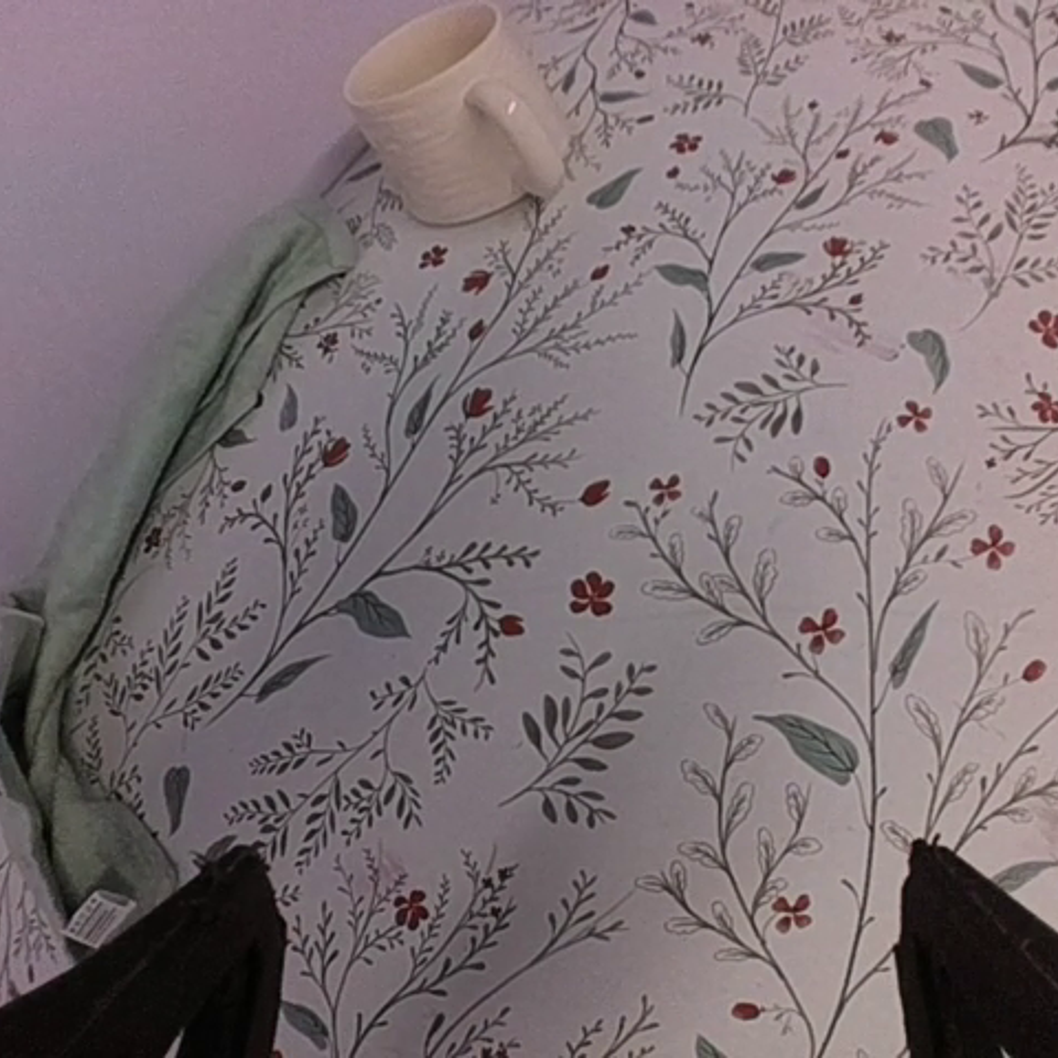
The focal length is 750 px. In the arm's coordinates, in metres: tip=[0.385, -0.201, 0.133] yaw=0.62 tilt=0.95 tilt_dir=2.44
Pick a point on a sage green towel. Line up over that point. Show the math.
Sage green towel: at (223, 340)
Spot straight below the gripper: (732, 878)
Offset right in the image ≈ -0.247 m
Offset up in the image ≈ 0.257 m
Image right, in the arm's axes = (cos(yaw), sin(yaw)) = (cos(0.62), sin(0.62)) = (0.814, 0.581)
Image up, in the arm's axes = (-sin(yaw), cos(yaw)) = (-0.581, 0.814)
Move = offset right * image right + offset up * image up = -0.247 * (0.814, 0.581) + 0.257 * (-0.581, 0.814) = (-0.350, 0.066) m
Target = tip + move = (0.385, -0.201) + (-0.350, 0.066) = (0.035, -0.135) m
Distance to move = sqrt((-0.350)^2 + 0.066^2) = 0.356 m
Already lined up (within 0.02 m)? 0.356 >= 0.02, so no
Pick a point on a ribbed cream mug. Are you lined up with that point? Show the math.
Ribbed cream mug: at (457, 115)
Spot straight below the gripper: (732, 878)
Offset right in the image ≈ -0.085 m
Offset up in the image ≈ 0.309 m
Image right, in the arm's axes = (cos(yaw), sin(yaw)) = (cos(0.62), sin(0.62)) = (0.814, 0.581)
Image up, in the arm's axes = (-sin(yaw), cos(yaw)) = (-0.581, 0.814)
Move = offset right * image right + offset up * image up = -0.085 * (0.814, 0.581) + 0.309 * (-0.581, 0.814) = (-0.249, 0.202) m
Target = tip + move = (0.385, -0.201) + (-0.249, 0.202) = (0.136, 0.001) m
Distance to move = sqrt((-0.249)^2 + 0.202^2) = 0.321 m
Lined up (within 0.02 m)? 0.321 >= 0.02, so no
